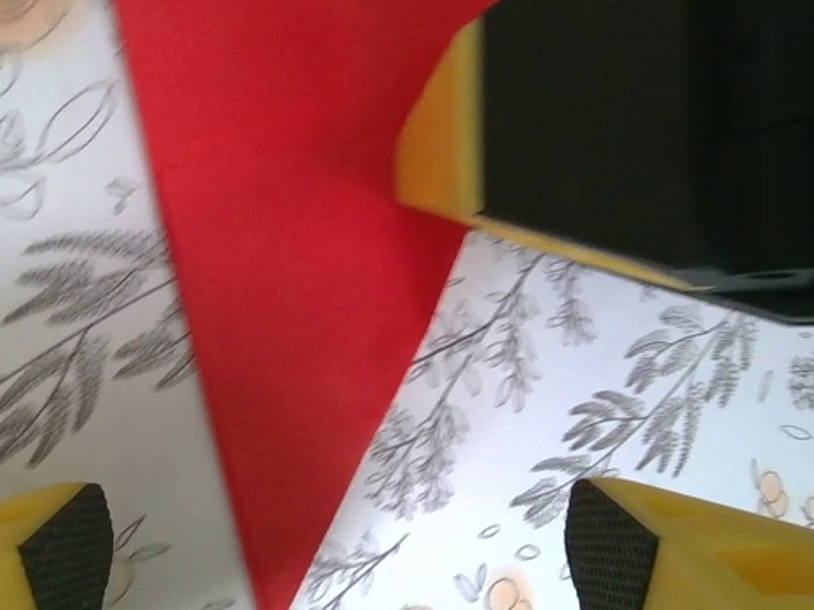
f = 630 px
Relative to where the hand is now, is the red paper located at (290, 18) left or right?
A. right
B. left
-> B
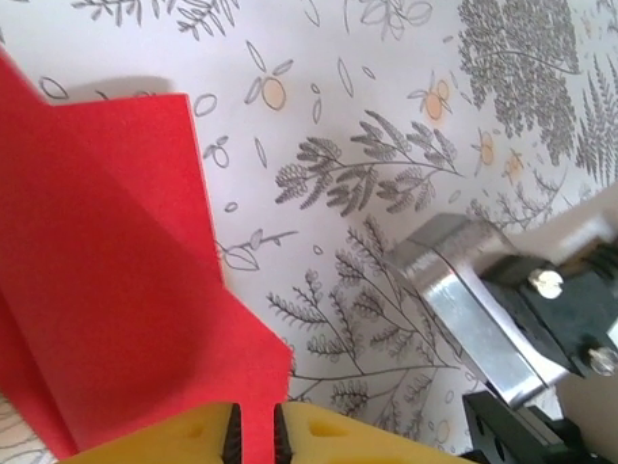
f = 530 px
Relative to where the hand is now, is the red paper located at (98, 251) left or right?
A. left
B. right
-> A
